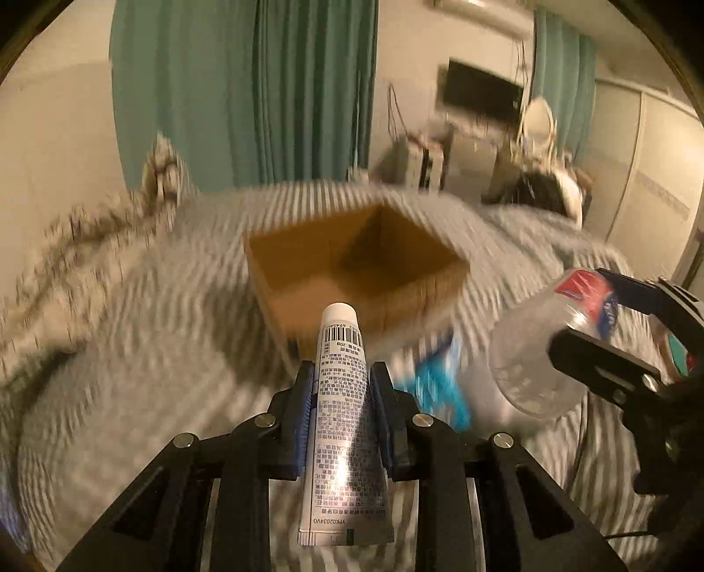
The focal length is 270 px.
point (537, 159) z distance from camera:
66 inches
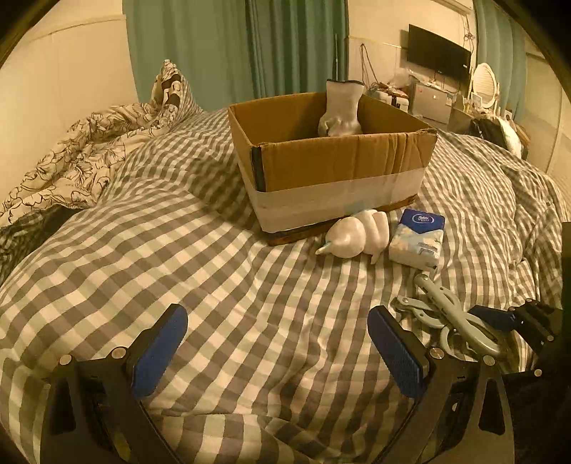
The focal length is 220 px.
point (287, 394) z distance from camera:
5 inches
